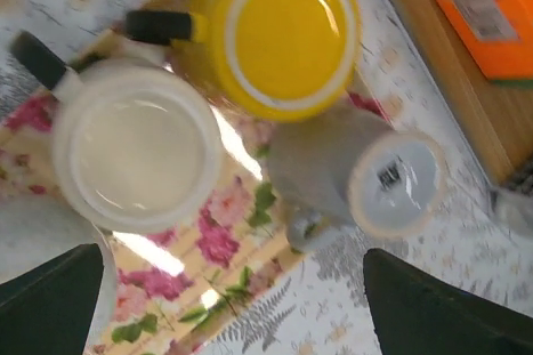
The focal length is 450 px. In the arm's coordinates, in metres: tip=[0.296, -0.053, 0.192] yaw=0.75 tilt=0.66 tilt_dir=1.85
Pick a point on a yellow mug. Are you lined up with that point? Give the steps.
Yellow mug: at (265, 38)
Going straight down, the gripper lands at: (178, 192)
Offset right in the image: about 0.045 m
Offset up in the image: about 0.073 m
Image right, in the arm's axes = (cos(yaw), sin(yaw)) = (cos(0.75), sin(0.75)) = (0.732, 0.682)
Image up, in the arm's axes = (-sin(yaw), cos(yaw)) = (-0.682, 0.732)
Move = offset right * image right + offset up * image up = 0.045 * (0.732, 0.682) + 0.073 * (-0.682, 0.732) = (-0.017, 0.084) m
New position = tip + move = (0.296, -0.053) + (-0.017, 0.084) = (0.279, 0.031) m
Distance to move = sqrt((-0.017)^2 + 0.084^2) = 0.086 m
Lined up (within 0.02 m)? 0.086 >= 0.02, so no
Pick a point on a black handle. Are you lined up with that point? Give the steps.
Black handle: at (146, 26)
Going straight down, the gripper lands at: (178, 192)
Offset right in the image: about -0.006 m
Offset up in the image: about 0.080 m
Image right, in the arm's axes = (cos(yaw), sin(yaw)) = (cos(0.75), sin(0.75)) = (0.732, 0.682)
Image up, in the arm's axes = (-sin(yaw), cos(yaw)) = (-0.682, 0.732)
Move = offset right * image right + offset up * image up = -0.006 * (0.732, 0.682) + 0.080 * (-0.682, 0.732) = (-0.059, 0.054) m
New position = tip + move = (0.296, -0.053) + (-0.059, 0.054) = (0.237, 0.001) m
Distance to move = sqrt((-0.059)^2 + 0.054^2) = 0.080 m
Lined up (within 0.02 m)? 0.080 >= 0.02, so no
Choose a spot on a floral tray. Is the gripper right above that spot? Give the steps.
Floral tray: at (190, 277)
Going straight down, the gripper lands at: (178, 192)
Offset right in the image: about 0.025 m
Offset up in the image: about -0.093 m
Image right, in the arm's axes = (cos(yaw), sin(yaw)) = (cos(0.75), sin(0.75)) = (0.732, 0.682)
Image up, in the arm's axes = (-sin(yaw), cos(yaw)) = (-0.682, 0.732)
Move = offset right * image right + offset up * image up = 0.025 * (0.732, 0.682) + (-0.093) * (-0.682, 0.732) = (0.082, -0.051) m
New position = tip + move = (0.296, -0.053) + (0.082, -0.051) = (0.378, -0.104) m
Distance to move = sqrt(0.082^2 + (-0.051)^2) = 0.097 m
Lined up (within 0.02 m)? 0.097 >= 0.02, so no
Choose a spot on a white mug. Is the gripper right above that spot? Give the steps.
White mug: at (349, 170)
Going straight down, the gripper lands at: (178, 192)
Offset right in the image: about 0.092 m
Offset up in the image: about 0.007 m
Image right, in the arm's axes = (cos(yaw), sin(yaw)) = (cos(0.75), sin(0.75)) = (0.732, 0.682)
Image up, in the arm's axes = (-sin(yaw), cos(yaw)) = (-0.682, 0.732)
Move = offset right * image right + offset up * image up = 0.092 * (0.732, 0.682) + 0.007 * (-0.682, 0.732) = (0.063, 0.068) m
New position = tip + move = (0.296, -0.053) + (0.063, 0.068) = (0.359, 0.015) m
Distance to move = sqrt(0.063^2 + 0.068^2) = 0.093 m
Lined up (within 0.02 m)? 0.093 >= 0.02, so no
